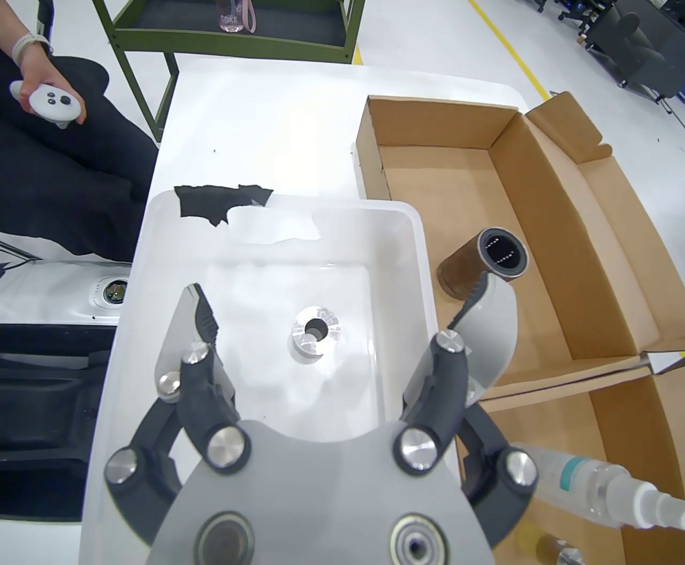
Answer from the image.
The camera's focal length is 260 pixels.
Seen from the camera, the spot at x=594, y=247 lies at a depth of 24.8 centimeters.
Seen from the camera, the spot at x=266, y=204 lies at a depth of 18.6 centimeters.
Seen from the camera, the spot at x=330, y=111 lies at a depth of 37.1 centimeters.
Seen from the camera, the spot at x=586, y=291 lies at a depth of 25.4 centimeters.
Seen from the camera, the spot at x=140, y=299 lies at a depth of 15.5 centimeters.
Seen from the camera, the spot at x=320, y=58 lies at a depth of 70.8 centimeters.
